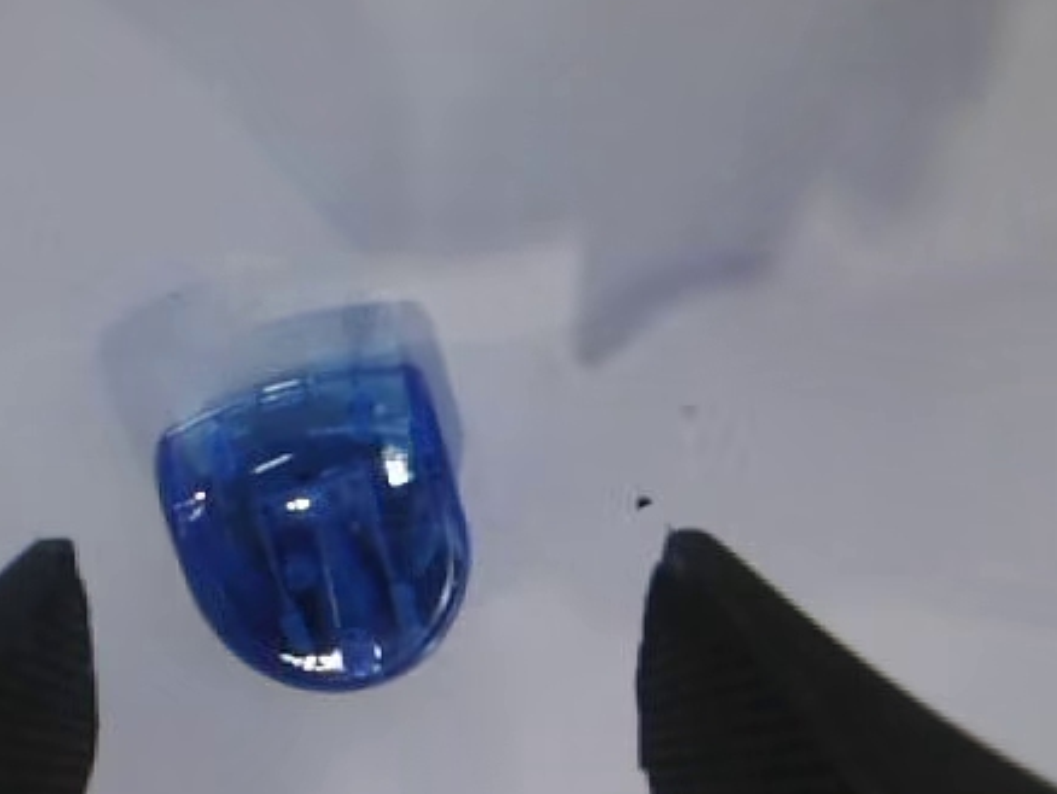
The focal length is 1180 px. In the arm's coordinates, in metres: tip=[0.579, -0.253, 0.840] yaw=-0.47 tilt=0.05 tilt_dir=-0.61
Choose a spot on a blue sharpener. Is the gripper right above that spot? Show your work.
Blue sharpener: at (317, 534)
Spot straight below the gripper: (346, 424)
Gap right in the picture: about -0.003 m
Gap up in the picture: about -0.013 m
Picture right, in the arm's axes = (cos(yaw), sin(yaw)) = (cos(-0.47), sin(-0.47)) = (0.892, -0.453)
Picture up, in the arm's axes = (-sin(yaw), cos(yaw)) = (0.453, 0.892)
Move = gap right * picture right + gap up * picture up = -0.003 * (0.892, -0.453) + (-0.013) * (0.453, 0.892) = (-0.009, -0.010) m
Target = tip + move = (0.579, -0.253) + (-0.009, -0.010) = (0.570, -0.263) m
Length of the move = sqrt((-0.009)^2 + (-0.010)^2) = 0.013 m
Lined up (within 0.02 m)? 0.013 < 0.02, so yes
